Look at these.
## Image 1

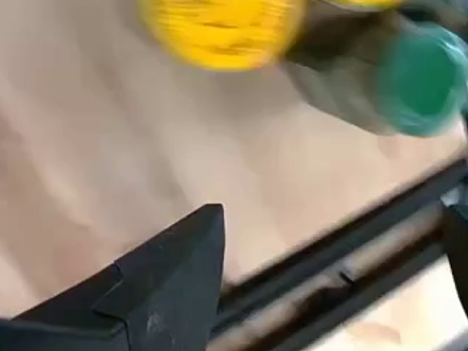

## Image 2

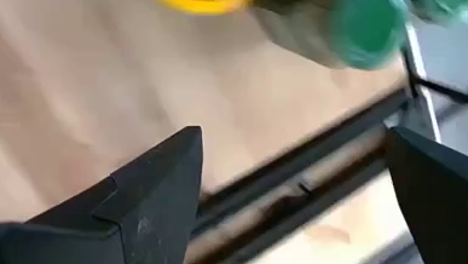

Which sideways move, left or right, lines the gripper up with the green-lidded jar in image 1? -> right
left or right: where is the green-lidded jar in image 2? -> right
